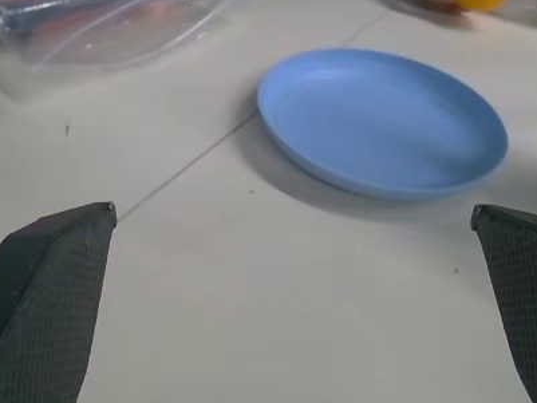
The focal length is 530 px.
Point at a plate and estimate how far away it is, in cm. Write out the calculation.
Position in the image: (385, 126)
Endpoints: (258, 97), (505, 154)
Size in the image = √((505 − 258)² + (154 − 97)²) = 253 px
Physical size ≈ 18.1 cm
Depth = focal length × physical size / size in the image = 530 × 18.1 / 253 = 37.9 cm
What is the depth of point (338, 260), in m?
0.31
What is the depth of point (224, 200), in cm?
34.0
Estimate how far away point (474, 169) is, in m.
0.38
